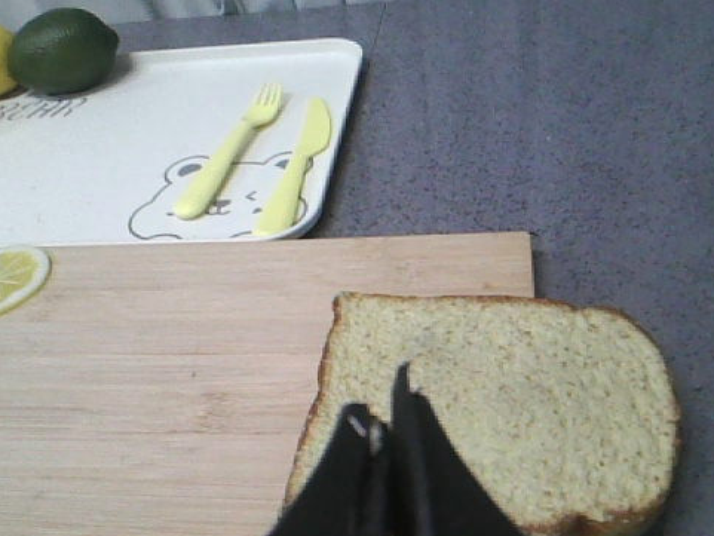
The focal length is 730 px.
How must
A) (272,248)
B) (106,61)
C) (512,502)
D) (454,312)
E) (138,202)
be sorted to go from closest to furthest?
(512,502), (454,312), (272,248), (138,202), (106,61)

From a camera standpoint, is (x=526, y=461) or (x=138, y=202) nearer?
(x=526, y=461)

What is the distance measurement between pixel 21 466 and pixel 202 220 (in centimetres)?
18.5

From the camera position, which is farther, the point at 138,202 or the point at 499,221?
the point at 138,202

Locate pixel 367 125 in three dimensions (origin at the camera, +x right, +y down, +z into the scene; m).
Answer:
(0.008, -0.103, 0.526)

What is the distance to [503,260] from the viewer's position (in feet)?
1.22

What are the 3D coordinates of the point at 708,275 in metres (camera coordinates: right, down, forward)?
(0.177, 0.004, 0.367)

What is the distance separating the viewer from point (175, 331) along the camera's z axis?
1.206ft

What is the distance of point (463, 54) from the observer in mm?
588

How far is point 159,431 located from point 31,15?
0.60 metres

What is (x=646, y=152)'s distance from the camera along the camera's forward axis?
452 mm

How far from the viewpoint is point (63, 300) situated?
1.303 feet

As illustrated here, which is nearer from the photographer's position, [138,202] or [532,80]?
[138,202]

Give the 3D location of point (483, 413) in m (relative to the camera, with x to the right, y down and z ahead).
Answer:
(0.050, 0.057, 0.287)

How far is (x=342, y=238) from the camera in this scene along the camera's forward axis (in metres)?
0.40

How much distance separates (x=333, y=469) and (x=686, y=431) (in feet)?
0.85

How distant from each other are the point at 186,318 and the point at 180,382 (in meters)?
0.04

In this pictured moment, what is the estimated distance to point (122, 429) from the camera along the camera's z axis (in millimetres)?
327

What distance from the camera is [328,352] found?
1.055 feet

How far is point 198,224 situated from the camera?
45.5cm

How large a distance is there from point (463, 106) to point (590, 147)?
0.10 meters

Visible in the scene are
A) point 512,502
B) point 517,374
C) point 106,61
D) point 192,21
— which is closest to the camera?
point 512,502

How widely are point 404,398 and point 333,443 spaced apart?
0.03 meters
